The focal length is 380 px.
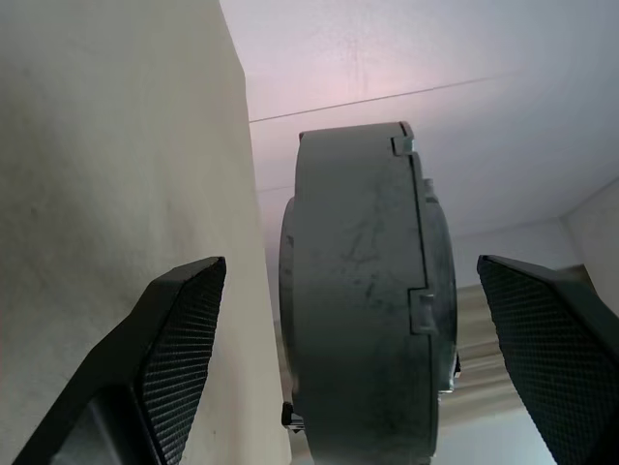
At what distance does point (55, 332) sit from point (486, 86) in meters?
1.028

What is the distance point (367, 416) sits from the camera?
86 millimetres

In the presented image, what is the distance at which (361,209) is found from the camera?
9.2 centimetres

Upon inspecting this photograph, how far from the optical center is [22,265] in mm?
99

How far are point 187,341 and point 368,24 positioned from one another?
0.874 m

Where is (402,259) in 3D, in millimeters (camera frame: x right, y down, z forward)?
(21, 5, 88)

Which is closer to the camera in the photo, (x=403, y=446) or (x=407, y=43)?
(x=403, y=446)

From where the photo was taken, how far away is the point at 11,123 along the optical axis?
10.6 cm

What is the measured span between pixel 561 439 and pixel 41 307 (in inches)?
4.96

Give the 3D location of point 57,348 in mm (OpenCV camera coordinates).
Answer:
(-71, 31, 105)

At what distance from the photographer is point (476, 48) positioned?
2.795 ft

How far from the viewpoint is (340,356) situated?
3.25 inches

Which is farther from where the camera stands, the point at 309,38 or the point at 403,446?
the point at 309,38

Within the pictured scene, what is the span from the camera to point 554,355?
7.2 cm

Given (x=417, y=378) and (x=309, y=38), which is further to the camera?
(x=309, y=38)

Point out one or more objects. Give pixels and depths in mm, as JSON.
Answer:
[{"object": "housing", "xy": [363, 292], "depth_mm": 84}]

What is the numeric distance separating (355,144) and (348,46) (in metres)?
0.827

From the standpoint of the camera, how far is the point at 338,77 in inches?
34.34
